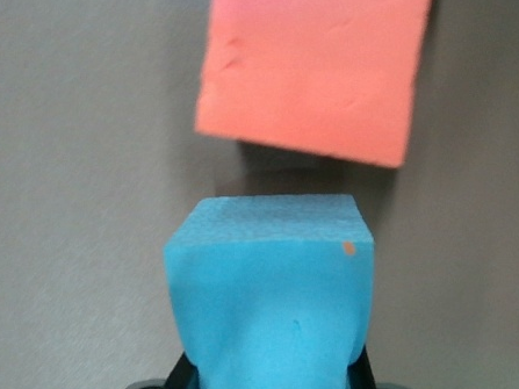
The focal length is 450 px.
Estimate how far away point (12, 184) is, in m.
0.177
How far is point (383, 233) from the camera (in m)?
0.206
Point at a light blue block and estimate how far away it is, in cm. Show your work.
Location: (272, 272)
Opposite edges: (176, 317), (370, 312)
Apparent size = √((370 − 176)² + (317 − 312)²) = 194 px
Real size ≈ 5.3 cm
Depth = focal length × real size ÷ apparent size = 450 × 5.3 ÷ 194 = 12.3 cm
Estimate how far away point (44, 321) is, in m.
0.191
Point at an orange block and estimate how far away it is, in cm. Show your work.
Location: (321, 2)
Opposite edges: (210, 14), (419, 51)
Apparent size = √((419 − 210)² + (51 − 14)²) = 212 px
Real size ≈ 5.8 cm
Depth = focal length × real size ÷ apparent size = 450 × 5.8 ÷ 212 = 12.3 cm
